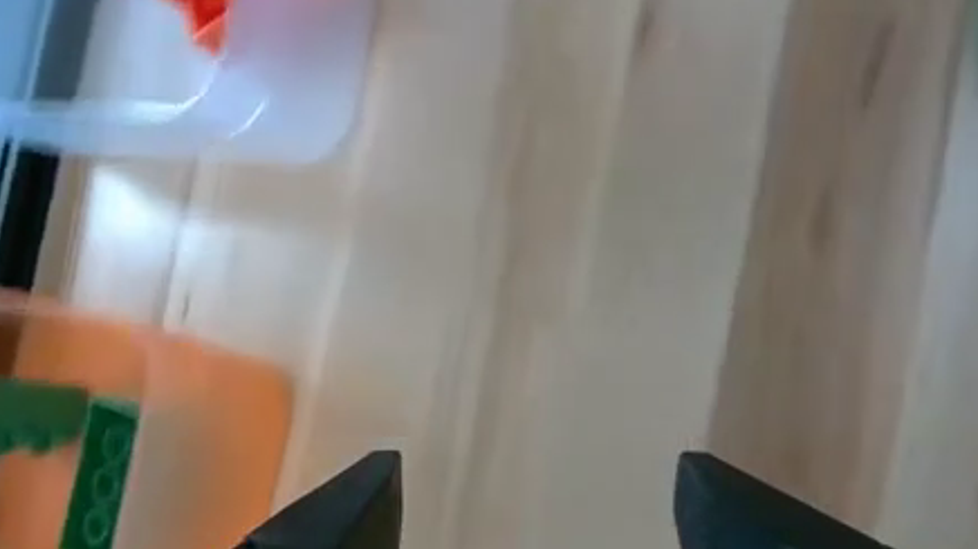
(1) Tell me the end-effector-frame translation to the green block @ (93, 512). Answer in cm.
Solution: 15.6 left, then 8.8 down, then 13.6 forward
